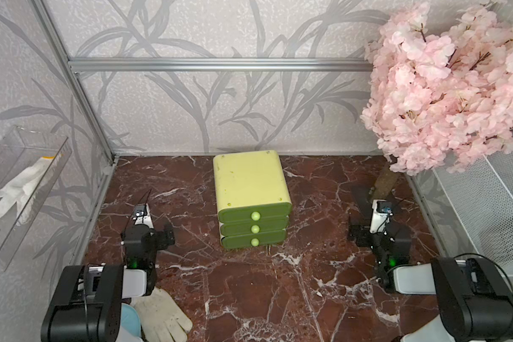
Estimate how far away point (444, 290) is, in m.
0.497
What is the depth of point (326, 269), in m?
0.935
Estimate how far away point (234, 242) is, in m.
0.937
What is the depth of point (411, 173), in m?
0.868
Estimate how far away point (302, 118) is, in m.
1.153
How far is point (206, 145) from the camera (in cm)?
124.7
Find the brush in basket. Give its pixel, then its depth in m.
(503, 243), 0.872 m
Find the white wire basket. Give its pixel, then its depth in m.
(509, 209), 0.645 m
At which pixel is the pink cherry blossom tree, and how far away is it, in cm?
(444, 93), 68.1 cm
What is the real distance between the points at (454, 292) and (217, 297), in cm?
58.5
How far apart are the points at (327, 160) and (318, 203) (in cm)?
22.1
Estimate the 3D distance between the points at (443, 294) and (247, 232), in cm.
50.2
